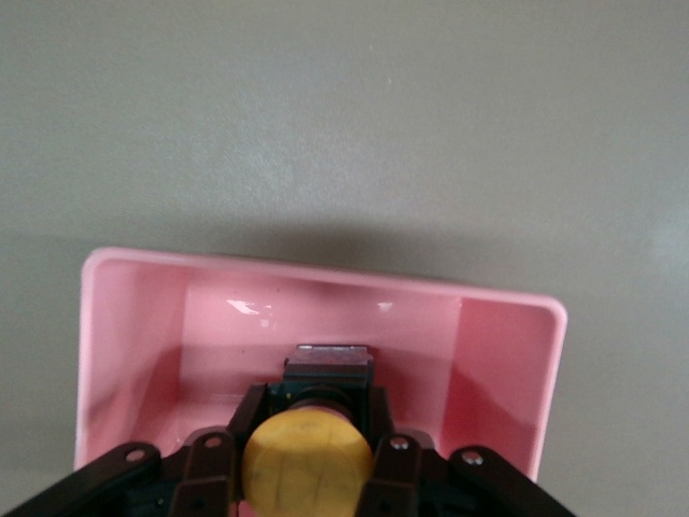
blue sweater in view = no
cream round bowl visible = no
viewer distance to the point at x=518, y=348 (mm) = 154
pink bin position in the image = x=507, y=367
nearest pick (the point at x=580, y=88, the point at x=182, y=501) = point at x=182, y=501
